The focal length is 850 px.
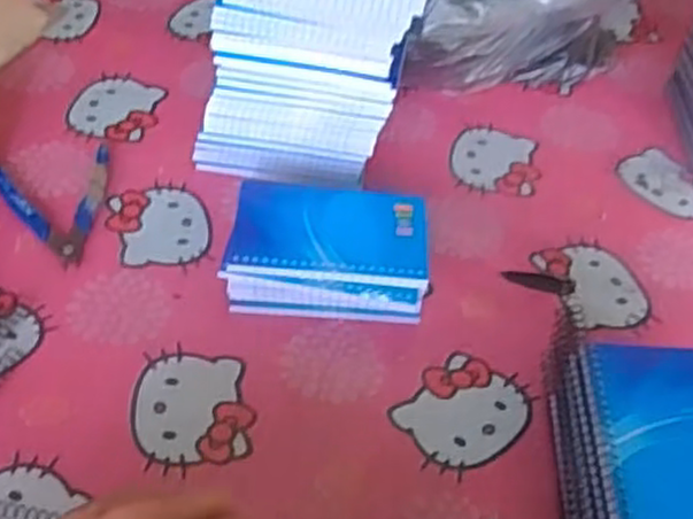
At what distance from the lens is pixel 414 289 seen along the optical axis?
0.553 m

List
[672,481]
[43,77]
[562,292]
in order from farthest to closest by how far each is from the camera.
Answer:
[43,77] → [562,292] → [672,481]

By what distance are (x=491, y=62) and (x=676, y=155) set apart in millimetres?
178

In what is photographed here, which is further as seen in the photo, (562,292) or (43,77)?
(43,77)

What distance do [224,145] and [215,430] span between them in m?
0.239

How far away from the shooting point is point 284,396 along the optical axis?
54.3 centimetres

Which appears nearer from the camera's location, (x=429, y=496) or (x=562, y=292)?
(x=429, y=496)

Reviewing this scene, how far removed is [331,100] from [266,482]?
0.288 metres

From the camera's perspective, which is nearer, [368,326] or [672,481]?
[672,481]

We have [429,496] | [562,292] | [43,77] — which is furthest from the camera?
[43,77]

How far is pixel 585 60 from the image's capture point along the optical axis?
0.791m

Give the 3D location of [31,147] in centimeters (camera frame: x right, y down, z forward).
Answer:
(-25.1, -9.0, 67.5)

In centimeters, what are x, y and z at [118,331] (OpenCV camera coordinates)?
(-15.2, 4.8, 56.6)

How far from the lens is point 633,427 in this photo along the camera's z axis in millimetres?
469

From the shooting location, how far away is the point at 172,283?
0.597 metres

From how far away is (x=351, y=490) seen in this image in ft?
1.653

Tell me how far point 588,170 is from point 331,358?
0.972ft

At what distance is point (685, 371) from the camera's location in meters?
0.496

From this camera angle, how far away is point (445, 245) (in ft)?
2.104

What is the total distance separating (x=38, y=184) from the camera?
649 millimetres

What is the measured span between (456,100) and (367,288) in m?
0.276

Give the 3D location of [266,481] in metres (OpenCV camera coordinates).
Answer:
(-0.047, 0.131, 0.502)

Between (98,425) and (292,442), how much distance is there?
11.9cm
